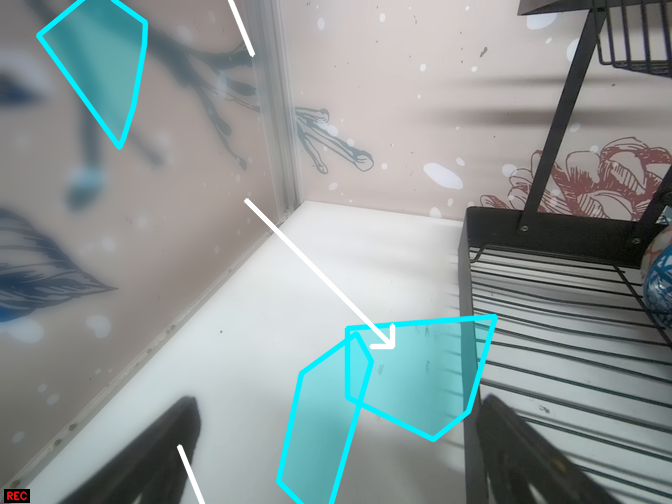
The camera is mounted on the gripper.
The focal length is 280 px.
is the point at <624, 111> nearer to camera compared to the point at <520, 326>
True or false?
False

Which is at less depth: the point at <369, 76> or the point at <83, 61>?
point at <83, 61>

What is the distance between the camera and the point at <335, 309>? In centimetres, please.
30.2

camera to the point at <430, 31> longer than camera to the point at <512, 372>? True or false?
True

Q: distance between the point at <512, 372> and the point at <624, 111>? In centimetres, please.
34.3

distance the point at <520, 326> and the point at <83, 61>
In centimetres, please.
44.5

